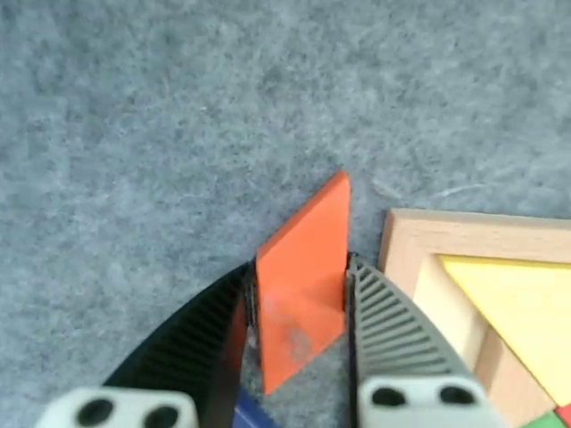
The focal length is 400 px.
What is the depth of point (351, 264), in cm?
11.4
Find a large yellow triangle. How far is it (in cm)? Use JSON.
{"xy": [522, 298], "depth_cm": 11.4}
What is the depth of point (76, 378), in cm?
13.8
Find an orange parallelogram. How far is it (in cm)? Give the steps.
Position in the image: (302, 262)
Edge pixels: (257, 280), (342, 284)
Size in the image = sqrt((342 - 257)^2 + (284 - 280)^2) = 85 px
True size: about 2.5 cm
Distance = focal length * true size / size in the image = 400 * 2.5 / 85 = 11.8 cm
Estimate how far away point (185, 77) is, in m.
0.102
